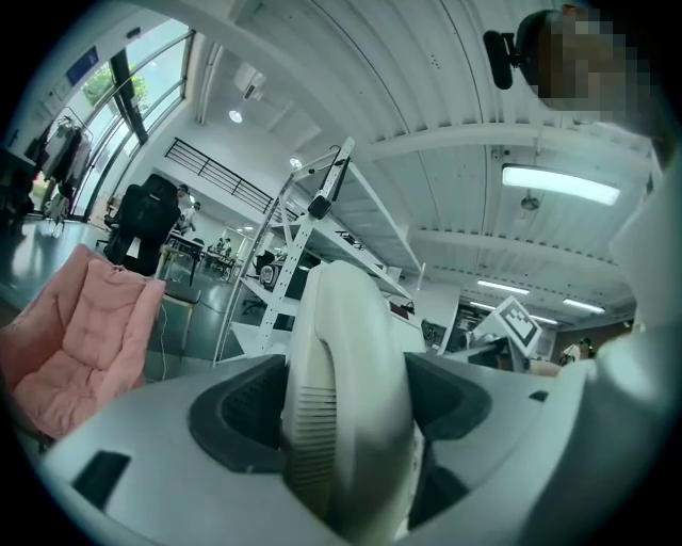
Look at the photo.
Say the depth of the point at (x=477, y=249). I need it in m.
2.515 m
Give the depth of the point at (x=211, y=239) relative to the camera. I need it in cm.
467.9 cm
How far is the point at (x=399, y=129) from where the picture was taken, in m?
1.251 m
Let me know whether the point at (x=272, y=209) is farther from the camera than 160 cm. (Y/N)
N
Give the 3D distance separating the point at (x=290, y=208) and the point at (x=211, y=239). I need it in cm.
338.6 cm
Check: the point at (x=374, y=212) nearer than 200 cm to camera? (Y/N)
Y
